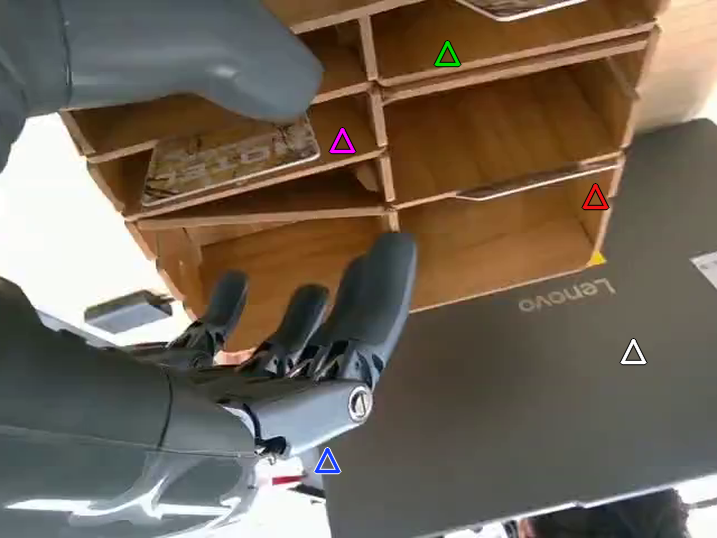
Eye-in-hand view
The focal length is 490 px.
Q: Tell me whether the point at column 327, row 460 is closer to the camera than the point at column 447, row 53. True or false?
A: false
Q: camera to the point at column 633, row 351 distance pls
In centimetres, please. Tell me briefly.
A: I'd estimate 30.2 centimetres.
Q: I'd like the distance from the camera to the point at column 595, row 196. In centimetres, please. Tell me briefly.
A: Maybe 23.6 centimetres.
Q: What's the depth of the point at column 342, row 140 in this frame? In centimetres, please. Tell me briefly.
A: Approximately 19.0 centimetres.
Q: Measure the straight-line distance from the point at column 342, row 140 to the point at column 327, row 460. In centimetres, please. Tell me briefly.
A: 19.2 centimetres or so.
